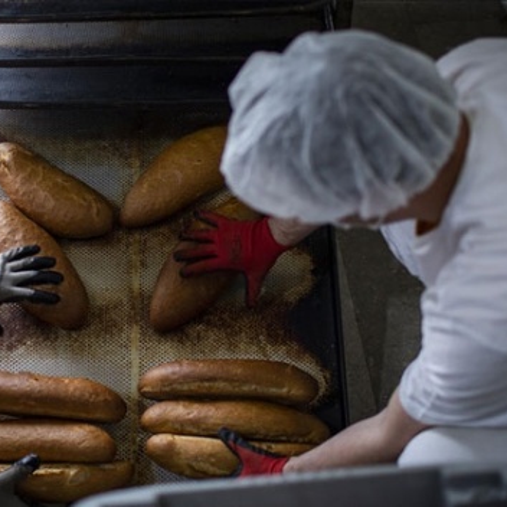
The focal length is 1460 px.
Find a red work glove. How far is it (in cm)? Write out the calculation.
Pixel: (231, 249)
Endpoints: (180, 238), (278, 257)
Apparent size = sqrt((278 - 180)^2 + (257 - 238)^2) = 100 px
True size ≈ 14.2 cm
Depth = focal length * true size / apparent size = 1460 * 14.2 / 100 = 207.3 cm
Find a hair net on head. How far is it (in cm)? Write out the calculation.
Pixel: (337, 128)
Endpoints: (225, 149), (455, 105)
Apparent size = sqrt((455 - 225)^2 + (149 - 105)^2) = 234 px
True size ≈ 25.8 cm
Depth = focal length * true size / apparent size = 1460 * 25.8 / 234 = 161.0 cm
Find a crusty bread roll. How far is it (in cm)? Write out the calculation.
Pixel: (234, 419)
Endpoints: (143, 414), (329, 429)
Apparent size = sqrt((329 - 143)^2 + (429 - 414)^2) = 187 px
True size ≈ 25.4 cm
Depth = focal length * true size / apparent size = 1460 * 25.4 / 187 = 198.3 cm
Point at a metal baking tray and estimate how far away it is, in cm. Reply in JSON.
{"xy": [105, 275], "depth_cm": 215.1}
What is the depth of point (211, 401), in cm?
202.8
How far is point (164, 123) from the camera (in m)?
2.302
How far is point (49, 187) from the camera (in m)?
2.161
